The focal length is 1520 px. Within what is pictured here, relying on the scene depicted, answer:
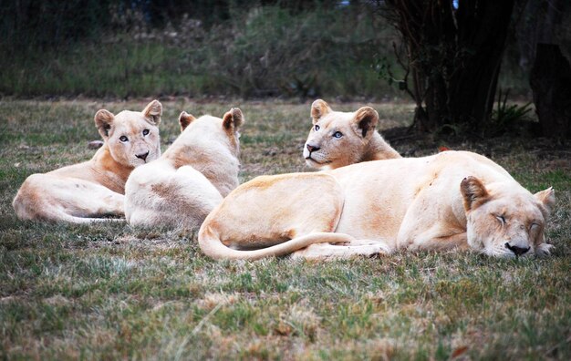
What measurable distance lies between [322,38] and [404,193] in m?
25.6

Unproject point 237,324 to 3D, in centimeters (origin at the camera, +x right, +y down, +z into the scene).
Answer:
(-23, 69, 732)

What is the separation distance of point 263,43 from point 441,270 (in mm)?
26885

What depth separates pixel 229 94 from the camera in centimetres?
3444

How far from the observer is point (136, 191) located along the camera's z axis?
12906 mm

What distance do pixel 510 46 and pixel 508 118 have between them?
48.2 feet

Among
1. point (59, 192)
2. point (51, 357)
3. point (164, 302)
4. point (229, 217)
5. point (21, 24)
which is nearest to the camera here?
point (51, 357)

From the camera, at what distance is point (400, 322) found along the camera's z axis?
23.9 feet

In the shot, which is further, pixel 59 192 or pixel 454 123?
pixel 454 123

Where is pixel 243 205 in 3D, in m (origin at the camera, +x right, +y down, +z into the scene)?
(-0.29, 0.18, 10.71)

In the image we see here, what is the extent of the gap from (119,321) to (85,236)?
14.7 ft

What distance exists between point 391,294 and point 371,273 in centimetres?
100

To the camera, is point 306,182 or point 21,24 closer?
point 306,182

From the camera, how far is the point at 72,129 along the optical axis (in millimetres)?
24922

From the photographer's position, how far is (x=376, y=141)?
47.3ft

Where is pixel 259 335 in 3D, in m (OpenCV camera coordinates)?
(-0.12, 0.72, 7.09)

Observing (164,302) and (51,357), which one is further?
(164,302)

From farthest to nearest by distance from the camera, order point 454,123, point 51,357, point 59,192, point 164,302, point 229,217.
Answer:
1. point 454,123
2. point 59,192
3. point 229,217
4. point 164,302
5. point 51,357

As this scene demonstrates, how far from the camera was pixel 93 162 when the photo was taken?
626 inches

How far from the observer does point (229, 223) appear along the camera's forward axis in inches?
416

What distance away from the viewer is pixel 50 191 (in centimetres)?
1380

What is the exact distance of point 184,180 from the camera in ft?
41.8

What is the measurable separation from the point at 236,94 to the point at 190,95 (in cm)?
118
